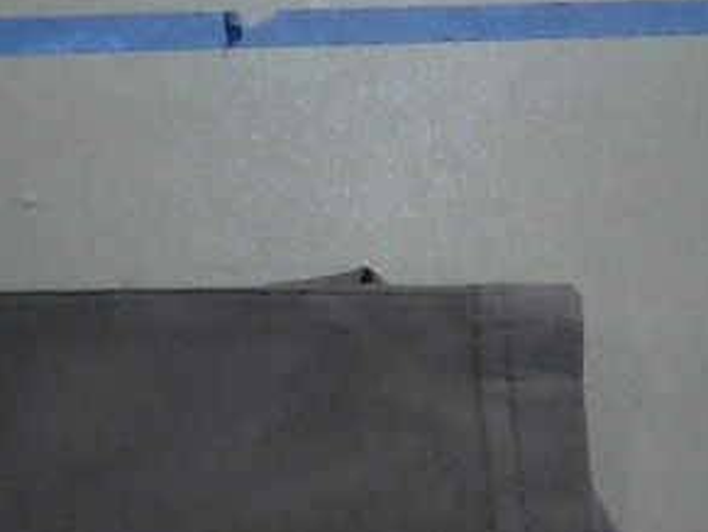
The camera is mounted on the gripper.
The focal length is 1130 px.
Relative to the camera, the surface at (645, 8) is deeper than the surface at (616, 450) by 51 millimeters.
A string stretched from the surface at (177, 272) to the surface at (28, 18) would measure 71 millimeters.
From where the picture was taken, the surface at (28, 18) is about 253 millimeters away.
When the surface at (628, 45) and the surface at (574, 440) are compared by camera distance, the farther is the surface at (628, 45).
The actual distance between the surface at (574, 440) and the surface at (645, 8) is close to 113 millimeters.
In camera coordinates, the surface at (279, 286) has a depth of 231 millimeters.
